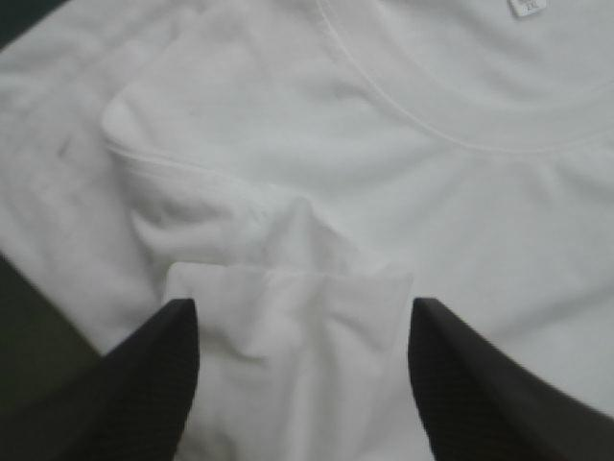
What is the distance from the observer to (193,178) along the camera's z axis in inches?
6.97

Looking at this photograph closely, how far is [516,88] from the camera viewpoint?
20.9cm

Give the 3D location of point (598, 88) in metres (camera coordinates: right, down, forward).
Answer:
(0.131, -0.053, 0.214)

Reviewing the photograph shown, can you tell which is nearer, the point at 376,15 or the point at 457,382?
the point at 457,382

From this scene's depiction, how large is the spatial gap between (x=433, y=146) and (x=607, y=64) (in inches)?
3.48

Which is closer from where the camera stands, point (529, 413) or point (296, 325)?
point (529, 413)

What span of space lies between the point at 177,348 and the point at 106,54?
0.132 m

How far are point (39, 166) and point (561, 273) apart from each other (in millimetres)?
224

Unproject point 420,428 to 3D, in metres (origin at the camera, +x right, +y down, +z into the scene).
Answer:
(0.052, 0.098, 0.210)

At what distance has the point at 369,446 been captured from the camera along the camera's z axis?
20.8cm

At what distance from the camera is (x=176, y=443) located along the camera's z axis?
0.103 meters

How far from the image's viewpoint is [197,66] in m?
0.189

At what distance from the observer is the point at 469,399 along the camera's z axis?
0.083 m

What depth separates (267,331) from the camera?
184 millimetres

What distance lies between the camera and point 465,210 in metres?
0.209

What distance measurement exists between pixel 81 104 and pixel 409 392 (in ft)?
0.592

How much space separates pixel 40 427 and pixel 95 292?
132 mm

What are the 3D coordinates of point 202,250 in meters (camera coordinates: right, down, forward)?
(-0.038, 0.016, 0.180)

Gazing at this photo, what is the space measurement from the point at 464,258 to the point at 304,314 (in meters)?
0.075

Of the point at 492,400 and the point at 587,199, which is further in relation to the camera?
the point at 587,199

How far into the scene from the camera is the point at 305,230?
7.69 inches
